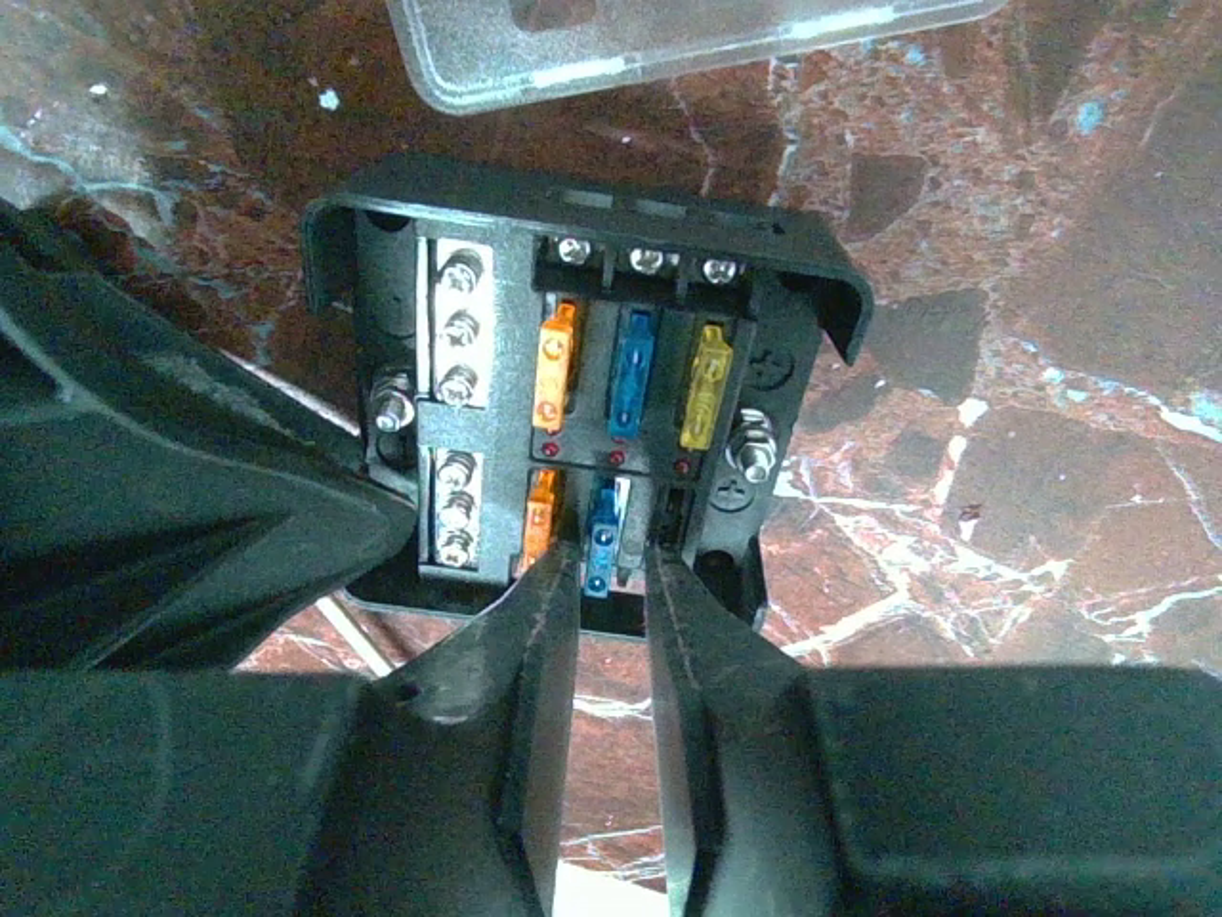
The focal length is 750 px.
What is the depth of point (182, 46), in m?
0.13
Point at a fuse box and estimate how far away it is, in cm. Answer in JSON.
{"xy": [587, 354], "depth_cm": 12.8}
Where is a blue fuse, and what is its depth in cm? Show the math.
Position in the image: (631, 383)
Edge pixels: (621, 435), (642, 311)
Span in the image = √((642 - 621)² + (435 - 311)²) = 126 px
Actual span ≈ 2.1 cm
Depth = focal length × actual span / span in the image = 750 × 2.1 / 126 = 12.5 cm
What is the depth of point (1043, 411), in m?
0.16
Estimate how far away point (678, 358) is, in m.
0.13
